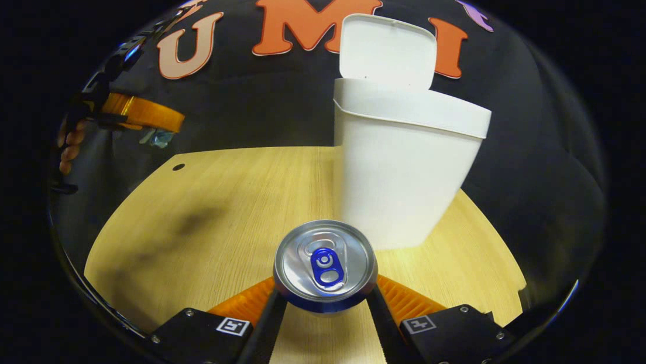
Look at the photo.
distance camera the garbage bin at (398,174)
Measure in m. 0.189 m.
What's the distance from my viewpoint to the point at (279,304), in m? 0.098 m.
quick q: the pop can at (325,264) under 0.04 m from the cam? No.
I want the one farther from the camera, the point at (336,305) or the point at (230,278). The point at (230,278).
